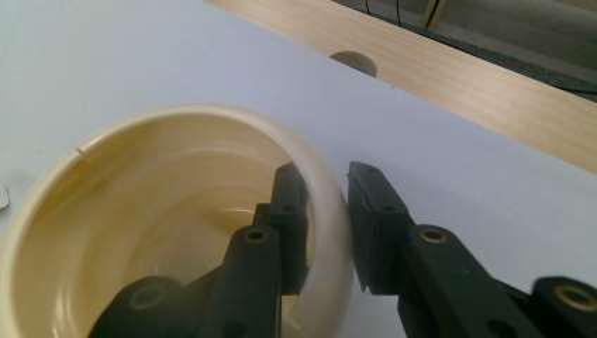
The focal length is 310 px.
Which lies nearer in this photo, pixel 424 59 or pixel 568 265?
pixel 568 265

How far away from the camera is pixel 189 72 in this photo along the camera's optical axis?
24.8 cm

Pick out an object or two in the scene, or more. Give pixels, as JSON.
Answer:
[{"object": "cup", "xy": [175, 117]}]

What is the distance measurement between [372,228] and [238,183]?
101 mm

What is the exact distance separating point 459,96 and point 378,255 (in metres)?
0.245

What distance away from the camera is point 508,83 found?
277 millimetres

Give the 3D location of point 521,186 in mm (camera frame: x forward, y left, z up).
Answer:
(199, -147, -12)

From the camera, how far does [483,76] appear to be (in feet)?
0.924

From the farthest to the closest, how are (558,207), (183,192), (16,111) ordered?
(16,111) → (558,207) → (183,192)

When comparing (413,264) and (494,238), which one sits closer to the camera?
(413,264)

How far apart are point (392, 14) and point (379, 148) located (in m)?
1.331

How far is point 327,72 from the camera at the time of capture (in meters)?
0.251

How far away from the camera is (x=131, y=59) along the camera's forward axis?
0.839 feet

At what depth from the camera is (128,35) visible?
0.271 meters

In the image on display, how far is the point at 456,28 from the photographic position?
1301 mm

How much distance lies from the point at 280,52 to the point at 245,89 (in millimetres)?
51

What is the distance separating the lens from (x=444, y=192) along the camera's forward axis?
0.197 metres

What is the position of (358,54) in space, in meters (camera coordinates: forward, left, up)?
(0.293, -0.058, 0.110)
